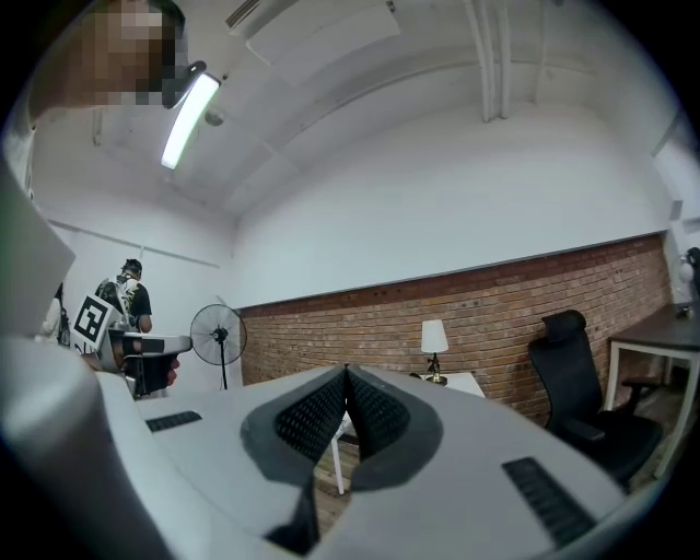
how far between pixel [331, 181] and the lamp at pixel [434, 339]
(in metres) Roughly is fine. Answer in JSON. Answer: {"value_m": 1.8}
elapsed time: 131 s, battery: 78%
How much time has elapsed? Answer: The elapsed time is 131 seconds.
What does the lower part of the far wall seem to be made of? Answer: Reddish-brown brick
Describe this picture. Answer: A wide-angle view over a gripper's black jaws shows a white-walled room with furniture, a standing fan, a second gripper with a square black-and-white marker, and a person in the background.
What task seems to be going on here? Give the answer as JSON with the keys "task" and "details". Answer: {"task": "using hand-held grippers", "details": "Grippers are being held up in a room, with the near one's jaws closed; no object is clearly being handled."}
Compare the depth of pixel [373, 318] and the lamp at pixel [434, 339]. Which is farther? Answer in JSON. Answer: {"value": "pixel [373, 318]"}
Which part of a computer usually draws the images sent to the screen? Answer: The graphics processor (GPU)
